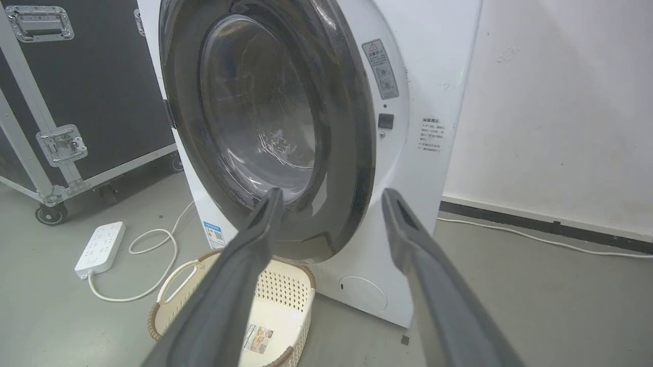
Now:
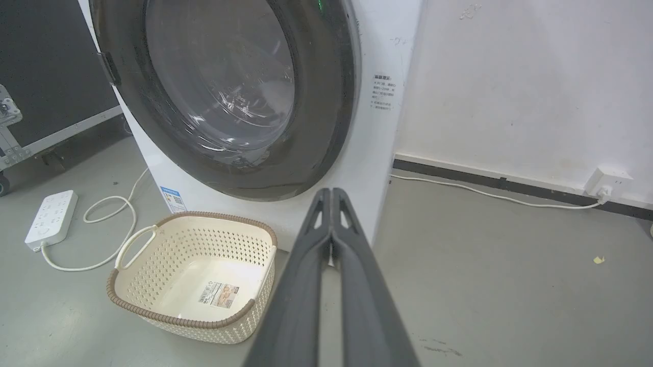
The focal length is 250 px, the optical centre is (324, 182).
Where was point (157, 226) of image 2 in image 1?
[199, 261]
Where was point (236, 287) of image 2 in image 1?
[271, 331]
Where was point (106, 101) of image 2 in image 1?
[161, 140]
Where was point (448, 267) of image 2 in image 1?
[501, 322]
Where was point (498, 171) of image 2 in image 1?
[550, 214]
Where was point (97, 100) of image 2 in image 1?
[154, 139]
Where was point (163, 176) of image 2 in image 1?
[205, 211]
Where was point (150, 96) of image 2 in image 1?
[205, 138]
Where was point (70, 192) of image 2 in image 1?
[120, 224]
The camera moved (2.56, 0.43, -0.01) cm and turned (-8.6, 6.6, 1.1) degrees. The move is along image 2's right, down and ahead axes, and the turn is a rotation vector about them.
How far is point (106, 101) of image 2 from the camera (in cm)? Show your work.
Same point in image 1: (161, 140)
Lens distortion: too large to triangulate
Depth by eye: about 105.3 cm
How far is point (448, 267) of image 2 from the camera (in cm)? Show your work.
Same point in image 1: (501, 322)
Lens distortion: small
Corrected for the turn = (501, 322) rotated by (8.6, -6.6, -1.1) degrees = (453, 266)
Shift in x = 453 - 448 = 5 px, too small to triangulate
Depth by eye: about 66.4 cm
